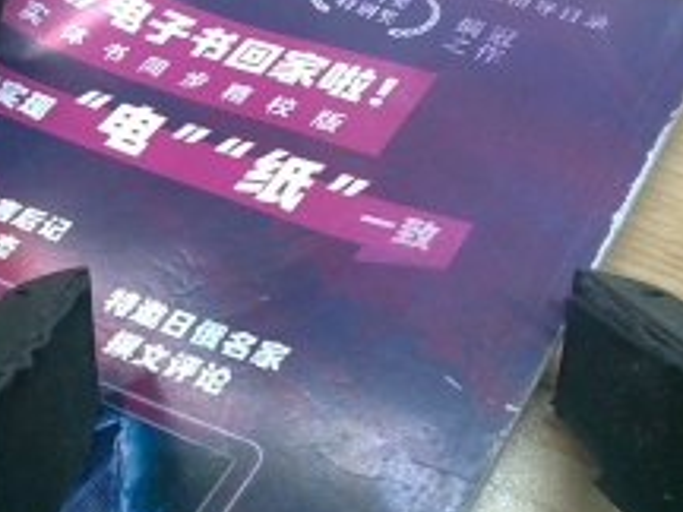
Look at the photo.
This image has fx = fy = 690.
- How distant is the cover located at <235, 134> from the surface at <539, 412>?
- Somewhere around 7.0 centimetres.
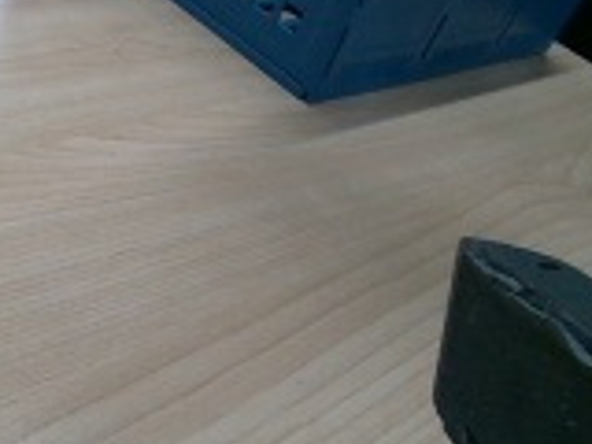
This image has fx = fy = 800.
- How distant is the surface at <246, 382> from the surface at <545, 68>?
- Somewhere around 38.7 centimetres.
